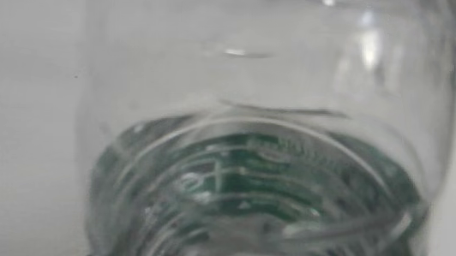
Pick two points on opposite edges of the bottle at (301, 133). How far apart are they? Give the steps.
Physical size ≈ 24.9 cm
Endpoints: (77, 133), (452, 133)
Apparent size = 452 - 77 = 375 px
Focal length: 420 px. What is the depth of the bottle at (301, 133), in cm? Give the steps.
Depth = focal length * physical size / apparent size = 420 * 24.9 / 375 = 27.9 cm
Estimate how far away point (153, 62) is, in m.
0.350
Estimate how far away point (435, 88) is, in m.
0.350
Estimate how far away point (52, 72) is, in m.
0.331
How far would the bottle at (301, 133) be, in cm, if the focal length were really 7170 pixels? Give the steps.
Depth = focal length * physical size / apparent size = 7170 * 24.9 / 375 = 476.1 cm
